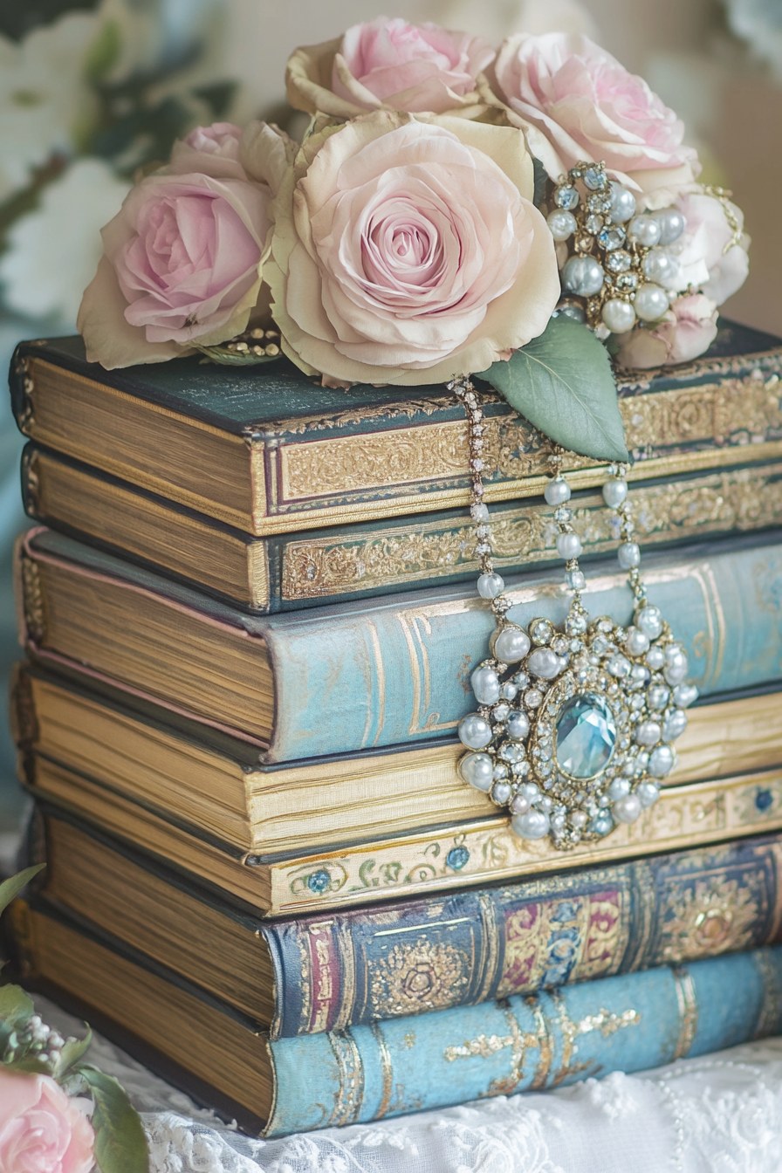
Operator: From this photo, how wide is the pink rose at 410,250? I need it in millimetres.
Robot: Somewhere near 77 millimetres.
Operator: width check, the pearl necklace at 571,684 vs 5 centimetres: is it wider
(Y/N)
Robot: Y
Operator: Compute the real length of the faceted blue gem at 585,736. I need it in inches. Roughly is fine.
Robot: 1 inch end to end.
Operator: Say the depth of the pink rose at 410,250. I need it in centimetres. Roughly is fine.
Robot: Maybe 61 centimetres.
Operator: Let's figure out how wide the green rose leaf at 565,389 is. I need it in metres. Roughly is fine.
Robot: 0.03 metres wide.
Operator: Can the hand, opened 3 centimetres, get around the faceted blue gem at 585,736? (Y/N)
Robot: Y
